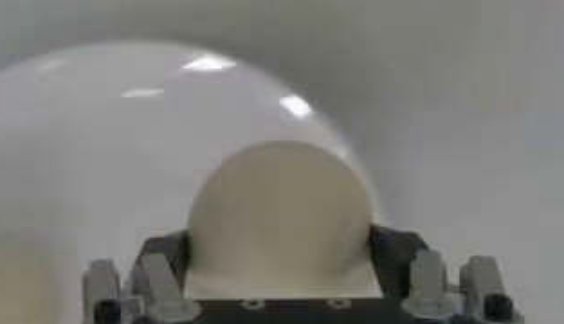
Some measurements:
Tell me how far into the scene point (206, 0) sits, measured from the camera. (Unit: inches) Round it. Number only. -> 14
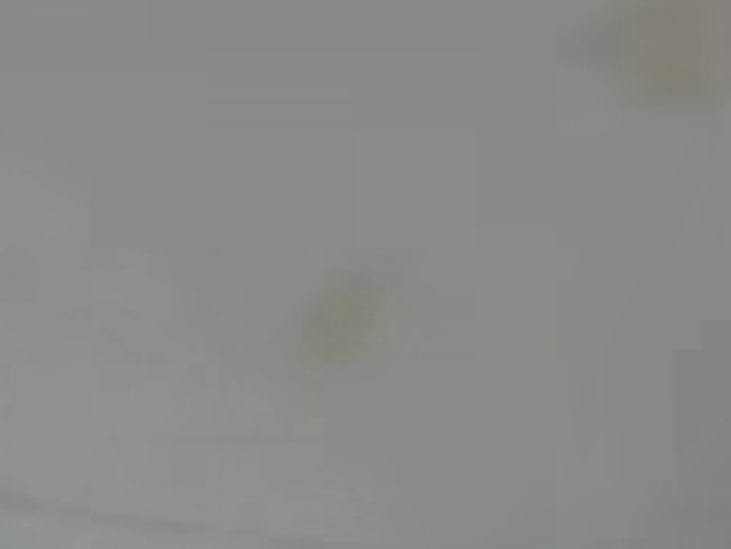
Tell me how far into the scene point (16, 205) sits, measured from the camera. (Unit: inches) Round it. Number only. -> 27
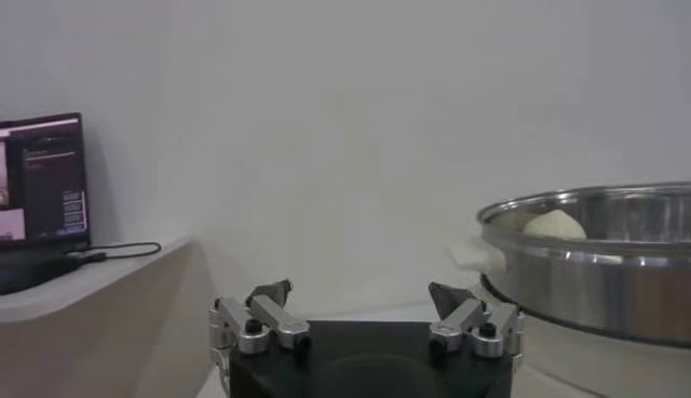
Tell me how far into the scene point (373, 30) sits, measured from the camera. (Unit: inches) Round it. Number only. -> 26
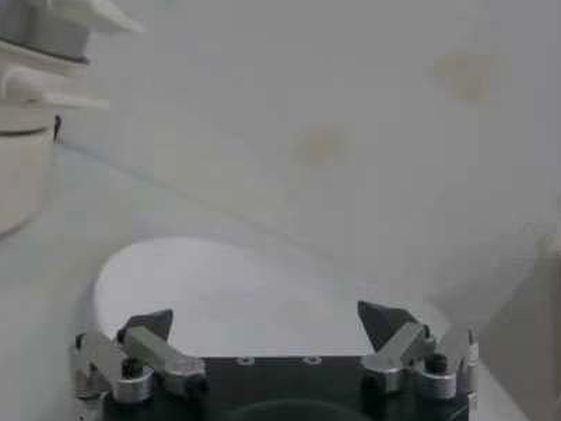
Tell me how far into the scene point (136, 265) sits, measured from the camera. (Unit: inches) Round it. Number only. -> 14
